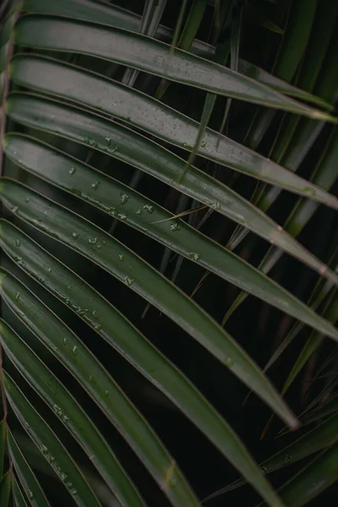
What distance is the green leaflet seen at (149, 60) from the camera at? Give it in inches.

24.5

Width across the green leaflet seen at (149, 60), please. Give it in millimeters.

27

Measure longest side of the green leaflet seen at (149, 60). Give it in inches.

11.4

